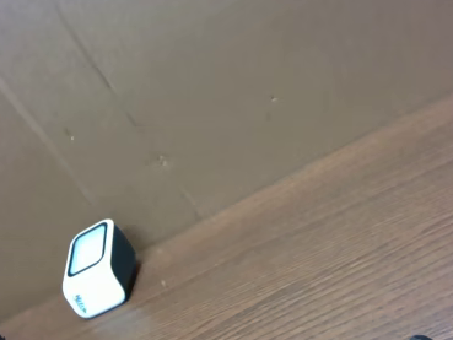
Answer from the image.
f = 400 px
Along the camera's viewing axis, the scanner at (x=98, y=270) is 55.9 cm out.
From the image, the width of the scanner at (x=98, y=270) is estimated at 11.9 cm.
